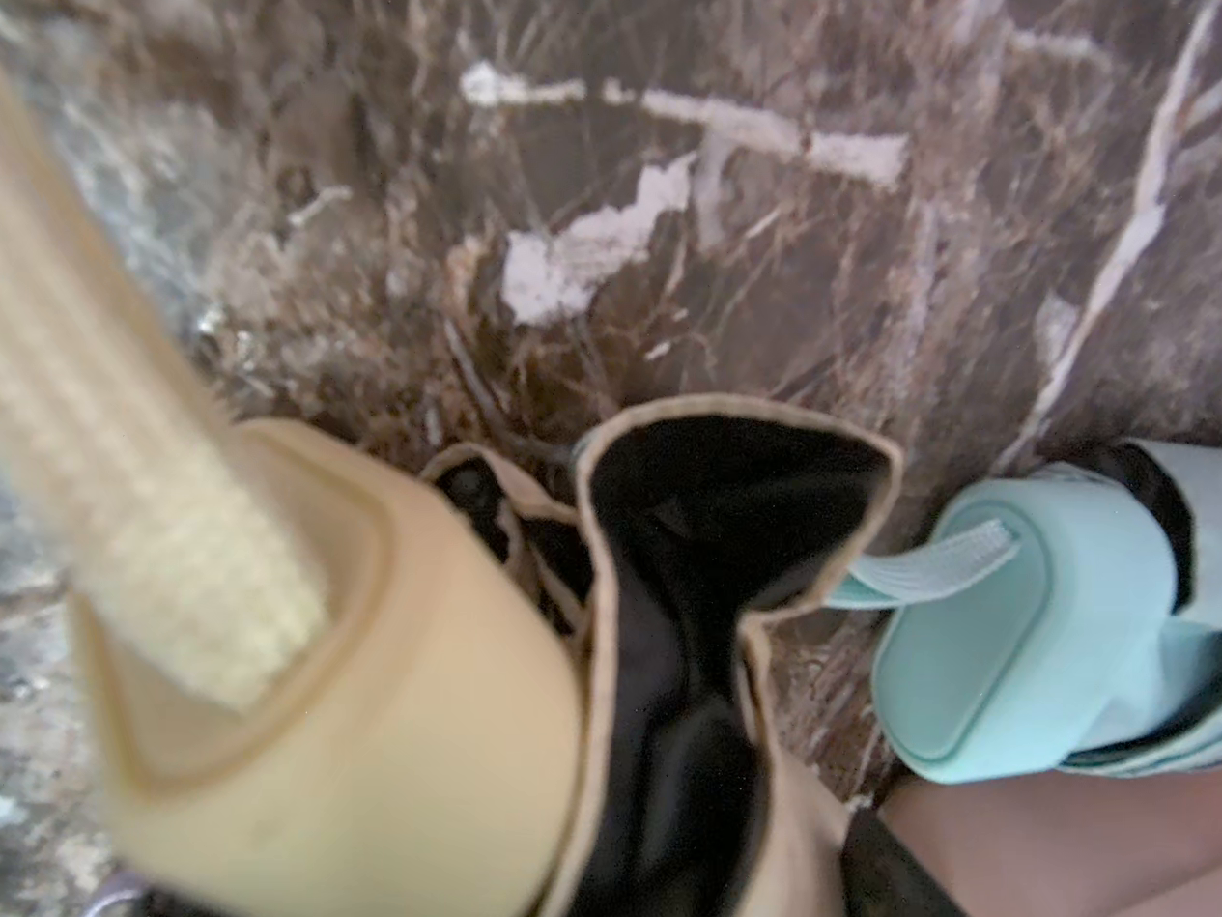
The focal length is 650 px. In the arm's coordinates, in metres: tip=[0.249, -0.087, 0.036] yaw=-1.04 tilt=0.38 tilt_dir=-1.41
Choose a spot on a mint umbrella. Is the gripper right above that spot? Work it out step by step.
Mint umbrella: pixel (1107, 623)
Where the gripper would land: (562, 712)
Error right in the picture ≈ 0.078 m
Error up in the picture ≈ 0.022 m
Picture right, in the arm's axes = (cos(yaw), sin(yaw)) = (cos(-1.04), sin(-1.04)) = (0.506, -0.862)
Picture up, in the arm's axes = (-sin(yaw), cos(yaw)) = (0.862, 0.506)
Move = error right × picture right + error up × picture up = 0.078 × (0.506, -0.862) + 0.022 × (0.862, 0.506) = (0.058, -0.056) m
Target = tip + move = (0.249, -0.087) + (0.058, -0.056) = (0.307, -0.143) m
Length of the move = √(0.058² + (-0.056)²) = 0.081 m
Lined up (within 0.02 m)? 0.081 ≥ 0.02, so no
